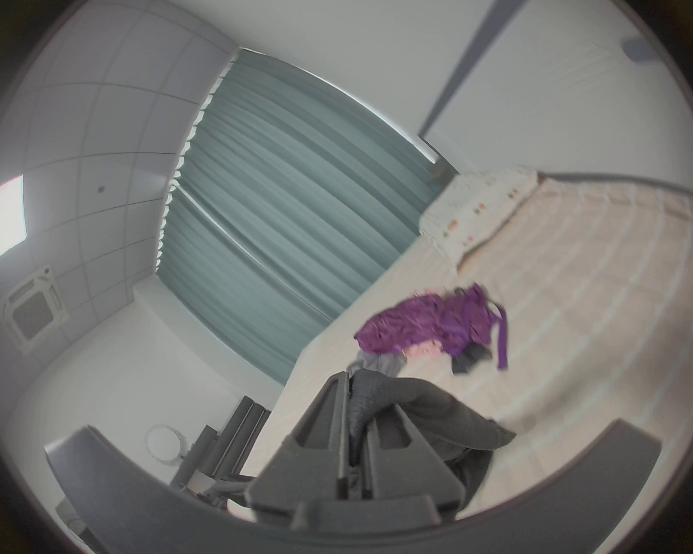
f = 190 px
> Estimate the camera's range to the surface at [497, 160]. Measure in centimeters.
55 cm
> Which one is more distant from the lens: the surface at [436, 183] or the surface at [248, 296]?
the surface at [248, 296]
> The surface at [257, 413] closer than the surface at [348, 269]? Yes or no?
no
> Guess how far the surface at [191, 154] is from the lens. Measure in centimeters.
152 cm
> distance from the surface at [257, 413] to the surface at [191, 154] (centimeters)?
330 cm
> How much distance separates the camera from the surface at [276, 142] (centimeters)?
138 cm
